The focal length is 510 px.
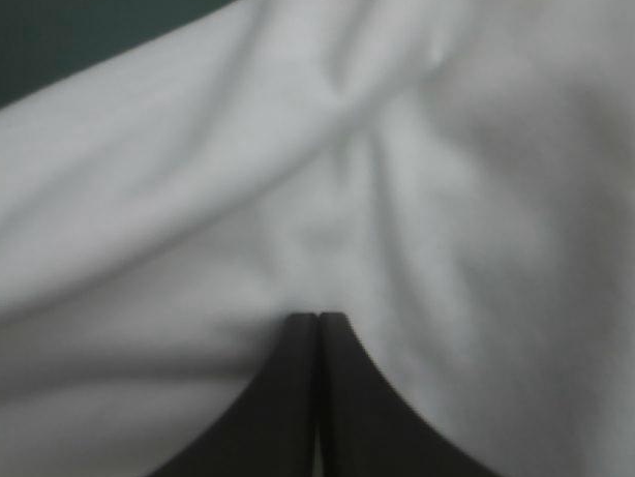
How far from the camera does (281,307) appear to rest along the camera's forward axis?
125 mm

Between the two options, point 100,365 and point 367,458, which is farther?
point 100,365

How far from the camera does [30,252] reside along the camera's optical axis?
0.106 m

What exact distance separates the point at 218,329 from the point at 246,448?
53 mm

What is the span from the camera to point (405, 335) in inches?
5.29

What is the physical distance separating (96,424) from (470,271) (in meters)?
0.099

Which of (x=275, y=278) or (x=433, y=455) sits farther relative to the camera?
(x=275, y=278)

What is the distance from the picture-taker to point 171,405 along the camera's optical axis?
119mm

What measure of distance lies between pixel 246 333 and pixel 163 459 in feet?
0.109

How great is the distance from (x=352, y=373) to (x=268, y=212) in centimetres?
5.0

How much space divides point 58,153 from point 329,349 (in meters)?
0.072

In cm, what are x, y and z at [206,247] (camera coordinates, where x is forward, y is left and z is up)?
(12.2, 2.6, -0.2)

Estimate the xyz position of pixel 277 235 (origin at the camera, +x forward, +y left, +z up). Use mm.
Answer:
(126, 10, 1)

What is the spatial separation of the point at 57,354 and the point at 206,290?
0.033 meters

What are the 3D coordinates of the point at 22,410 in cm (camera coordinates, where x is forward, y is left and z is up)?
(11.2, 6.3, -3.7)

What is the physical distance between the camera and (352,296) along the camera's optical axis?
131 mm

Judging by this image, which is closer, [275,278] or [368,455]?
[368,455]

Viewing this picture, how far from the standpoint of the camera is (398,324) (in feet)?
0.440

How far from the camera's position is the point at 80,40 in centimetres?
11.1

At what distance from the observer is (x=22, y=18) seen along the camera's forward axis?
0.108 metres

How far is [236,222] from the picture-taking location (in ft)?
0.408
